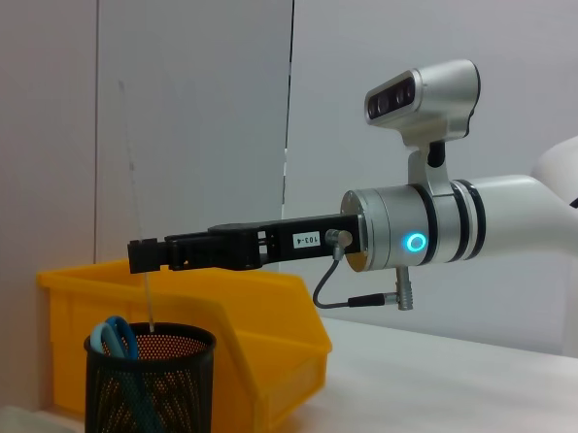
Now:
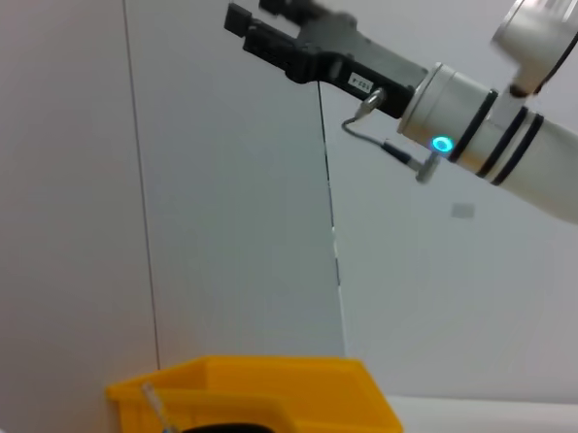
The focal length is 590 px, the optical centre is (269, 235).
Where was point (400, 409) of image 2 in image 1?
[324, 329]
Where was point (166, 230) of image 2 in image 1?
[117, 118]
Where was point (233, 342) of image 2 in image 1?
hidden
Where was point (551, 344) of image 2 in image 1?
[474, 285]
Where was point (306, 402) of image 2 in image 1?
[242, 312]
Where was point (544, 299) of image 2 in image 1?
hidden
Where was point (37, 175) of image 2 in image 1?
out of view
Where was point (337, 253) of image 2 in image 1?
[286, 172]
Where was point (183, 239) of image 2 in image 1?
[133, 131]
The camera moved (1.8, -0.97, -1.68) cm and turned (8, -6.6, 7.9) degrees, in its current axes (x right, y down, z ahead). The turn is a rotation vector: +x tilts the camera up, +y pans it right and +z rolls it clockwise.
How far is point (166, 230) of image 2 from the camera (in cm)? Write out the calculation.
Same point in image 1: (117, 118)
Lens distortion: small
Without the rotation = (117, 118) rotated by (-8, 6.6, -7.9) degrees = (181, 220)
Disparity in x = 181 - 166 = 15 px
Pixels from centre = 181 - 269 = -88 px
Depth = (focal length * move right - pixels from centre * move ahead) / disparity = (590 * 1.8 - (-88) * (-1.68)) / 15 = (1062 - 147.84) / 15 = 914.16 / 15 = 60.9 cm
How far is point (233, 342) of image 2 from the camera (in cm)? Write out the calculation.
Same point in image 1: hidden, so can't triangulate
Depth by eye ~ 68.4 cm
